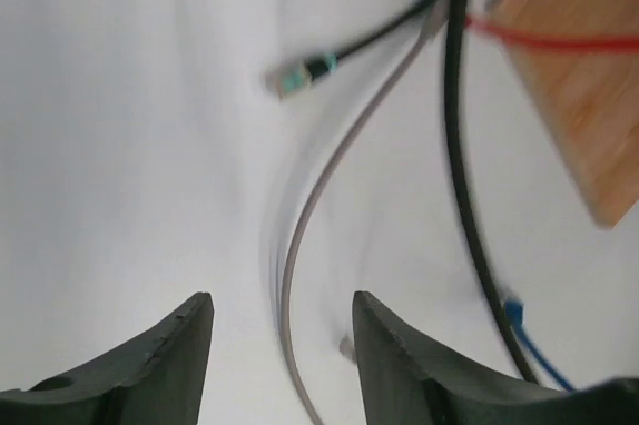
What is the forward (approach-axis) distance from the jaw tips to the brown wooden board seen at (586, 92)? Use cm.
23.3 cm along the approach axis.
Left or right: which way must the jaws travel to line up with the brown wooden board seen at (586, 92)?
From what I can see, right.
